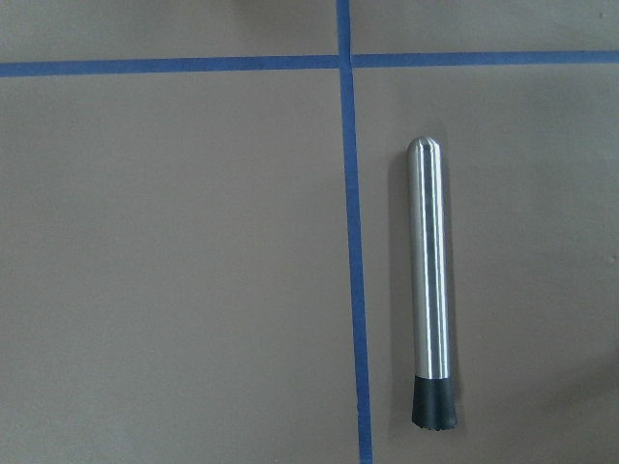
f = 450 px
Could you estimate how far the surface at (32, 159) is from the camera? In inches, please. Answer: approximately 12.5in
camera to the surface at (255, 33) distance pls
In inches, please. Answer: approximately 12.9in
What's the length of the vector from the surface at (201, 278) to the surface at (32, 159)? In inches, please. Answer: approximately 5.7in
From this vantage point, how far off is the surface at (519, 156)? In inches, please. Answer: approximately 13.7in
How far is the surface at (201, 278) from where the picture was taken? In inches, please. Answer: approximately 12.9in
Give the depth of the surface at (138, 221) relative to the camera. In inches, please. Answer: approximately 12.7in
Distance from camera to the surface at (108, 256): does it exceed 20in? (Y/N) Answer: N
